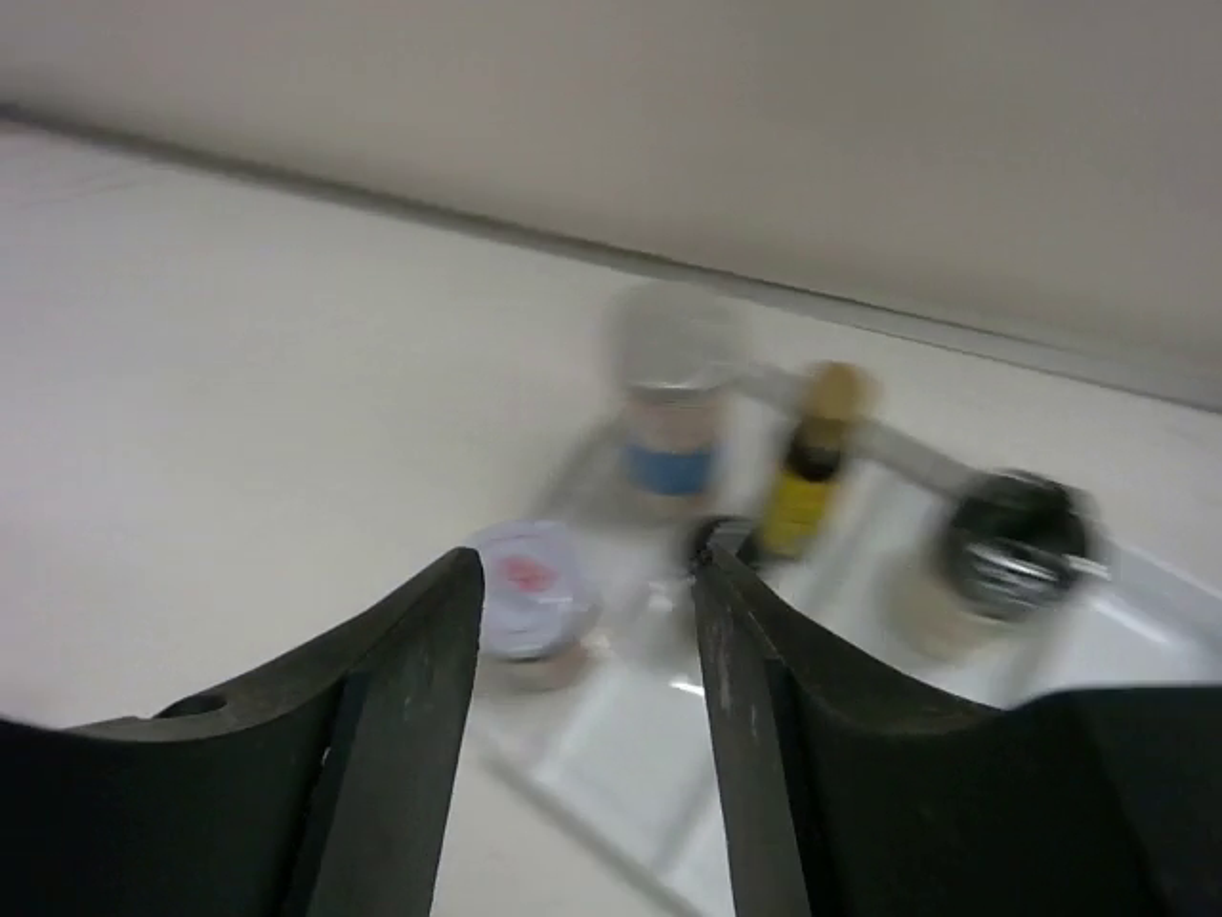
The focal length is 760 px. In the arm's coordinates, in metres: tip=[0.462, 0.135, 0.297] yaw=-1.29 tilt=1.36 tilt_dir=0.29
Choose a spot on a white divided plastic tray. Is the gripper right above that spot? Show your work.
White divided plastic tray: at (613, 753)
Spot straight below the gripper: (633, 748)
Gap right in the picture ≈ -0.010 m
Gap up in the picture ≈ -0.002 m
Picture right, in the arm's axes = (cos(yaw), sin(yaw)) = (cos(-1.29), sin(-1.29)) = (0.277, -0.961)
Picture up, in the arm's axes = (-sin(yaw), cos(yaw)) = (0.961, 0.277)
Move = gap right · picture right + gap up · picture up = -0.010 · (0.277, -0.961) + (-0.002) · (0.961, 0.277) = (-0.005, 0.009) m
Goal = tip + move = (0.462, 0.135) + (-0.005, 0.009) = (0.457, 0.144) m
Distance to move = √((-0.005)² + 0.009²) = 0.010 m
Lined up (within 0.02 m)? 0.010 < 0.02, so yes
